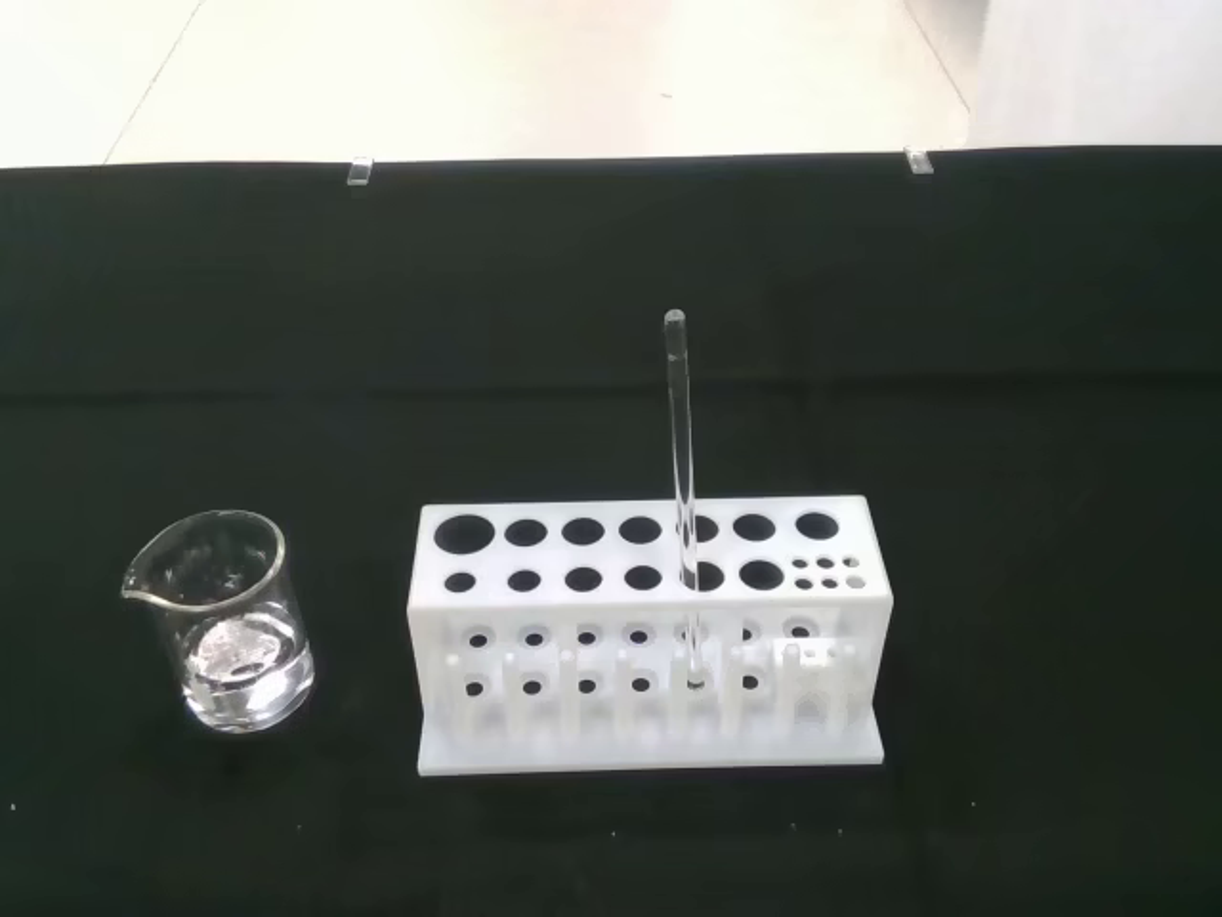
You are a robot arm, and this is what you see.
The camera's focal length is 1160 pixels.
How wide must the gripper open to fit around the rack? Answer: My estimate is 13.2 centimetres.
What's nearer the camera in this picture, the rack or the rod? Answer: The rod is in front.
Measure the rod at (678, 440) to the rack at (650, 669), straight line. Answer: It comes to 17.3 centimetres.
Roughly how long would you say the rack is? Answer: Best guess, 22.7 centimetres.
